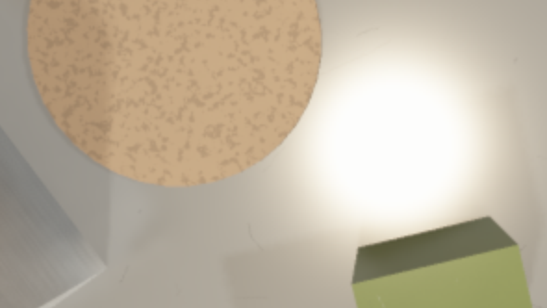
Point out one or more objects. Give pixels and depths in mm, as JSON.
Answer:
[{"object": "coaster", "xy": [175, 38], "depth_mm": 222}]

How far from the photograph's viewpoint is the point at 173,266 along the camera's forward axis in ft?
0.761

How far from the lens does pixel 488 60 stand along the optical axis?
0.208m

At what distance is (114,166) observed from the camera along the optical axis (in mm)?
228

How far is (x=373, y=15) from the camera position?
0.702 ft

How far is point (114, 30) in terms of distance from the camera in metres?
0.225

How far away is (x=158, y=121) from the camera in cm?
22.5

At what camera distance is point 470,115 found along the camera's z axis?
0.691 feet

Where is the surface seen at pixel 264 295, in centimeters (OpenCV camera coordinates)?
(-0.3, 5.0, 22.7)

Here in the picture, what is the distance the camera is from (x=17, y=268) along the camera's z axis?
19.6 centimetres
